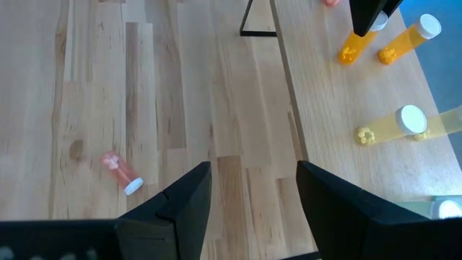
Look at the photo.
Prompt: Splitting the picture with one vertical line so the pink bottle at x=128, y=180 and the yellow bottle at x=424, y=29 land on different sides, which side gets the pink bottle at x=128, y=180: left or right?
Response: left

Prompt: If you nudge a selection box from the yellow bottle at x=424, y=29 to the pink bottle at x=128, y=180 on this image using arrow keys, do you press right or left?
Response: left

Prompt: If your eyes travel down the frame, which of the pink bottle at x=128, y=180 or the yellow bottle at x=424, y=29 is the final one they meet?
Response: the pink bottle

